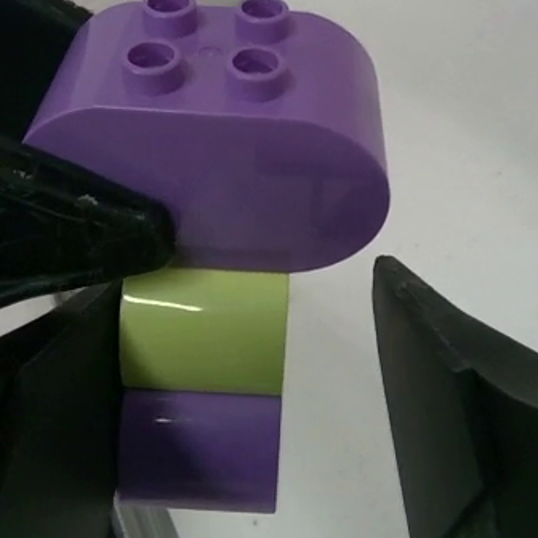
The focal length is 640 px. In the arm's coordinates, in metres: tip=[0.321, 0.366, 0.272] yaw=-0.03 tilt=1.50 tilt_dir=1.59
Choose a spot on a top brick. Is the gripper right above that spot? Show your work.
Top brick: pixel (232, 122)
Going straight down, the gripper lands at: (261, 272)
Offset right in the image ≈ 0.030 m, ignoring height (the point only appears left of the landing spot because of the viewpoint)
Offset up in the image ≈ -0.005 m, ignoring height (the point only appears above the landing spot because of the viewpoint)
Image right, in the arm's axes = (cos(yaw), sin(yaw)) = (cos(-0.03), sin(-0.03)) = (1.000, -0.030)
Image up, in the arm's axes = (-sin(yaw), cos(yaw)) = (0.030, 1.000)
Move = offset right · image right + offset up · image up = 0.030 · (1.000, -0.030) + (-0.005) · (0.030, 1.000) = (0.030, -0.006) m
Target = tip + move = (0.321, 0.366) + (0.030, -0.006) = (0.351, 0.360) m
Length of the move = √(0.030² + (-0.006)²) = 0.031 m
Lined up (within 0.02 m)? 0.031 ≥ 0.02, so no
